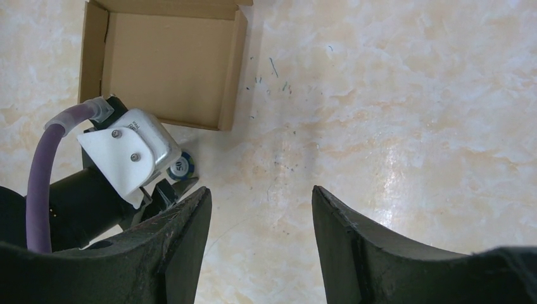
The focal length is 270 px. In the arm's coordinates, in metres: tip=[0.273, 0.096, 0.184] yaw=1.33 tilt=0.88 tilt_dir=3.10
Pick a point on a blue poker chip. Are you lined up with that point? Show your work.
Blue poker chip: at (182, 169)
Where the gripper would land if lowered vertically: (299, 170)
Error right in the picture: about -0.149 m
Error up in the picture: about -0.001 m
Picture right, in the arm's axes = (cos(yaw), sin(yaw)) = (cos(1.33), sin(1.33)) = (0.238, 0.971)
Picture up, in the arm's axes = (-sin(yaw), cos(yaw)) = (-0.971, 0.238)
Move = error right * picture right + error up * picture up = -0.149 * (0.238, 0.971) + (-0.001) * (-0.971, 0.238) = (-0.034, -0.145) m
Target = tip + move = (0.273, 0.096) + (-0.034, -0.145) = (0.239, -0.049) m
Length of the move = sqrt((-0.034)^2 + (-0.145)^2) = 0.149 m
Lined up (within 0.02 m)? 0.149 >= 0.02, so no
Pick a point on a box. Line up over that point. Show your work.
Box: at (163, 47)
Where the gripper would land if lowered vertically: (299, 170)
Error right in the picture: about -0.173 m
Error up in the picture: about 0.154 m
Picture right, in the arm's axes = (cos(yaw), sin(yaw)) = (cos(1.33), sin(1.33)) = (0.238, 0.971)
Picture up, in the arm's axes = (-sin(yaw), cos(yaw)) = (-0.971, 0.238)
Move = error right * picture right + error up * picture up = -0.173 * (0.238, 0.971) + 0.154 * (-0.971, 0.238) = (-0.191, -0.131) m
Target = tip + move = (0.273, 0.096) + (-0.191, -0.131) = (0.082, -0.035) m
Length of the move = sqrt((-0.191)^2 + (-0.131)^2) = 0.232 m
Already lined up (within 0.02 m)? 0.232 >= 0.02, so no
